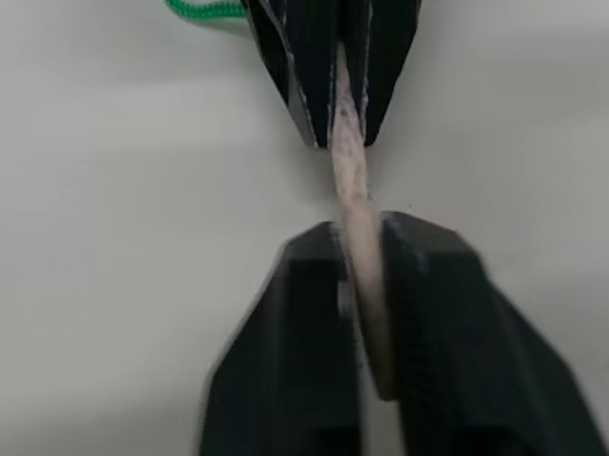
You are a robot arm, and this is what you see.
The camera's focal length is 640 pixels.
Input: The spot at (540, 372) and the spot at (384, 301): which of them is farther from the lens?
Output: spot at (384, 301)
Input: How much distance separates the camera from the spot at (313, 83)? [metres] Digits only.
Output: 0.090
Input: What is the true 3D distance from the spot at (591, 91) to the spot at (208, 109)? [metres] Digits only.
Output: 0.077
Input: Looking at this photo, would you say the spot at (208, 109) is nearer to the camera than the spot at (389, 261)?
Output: no
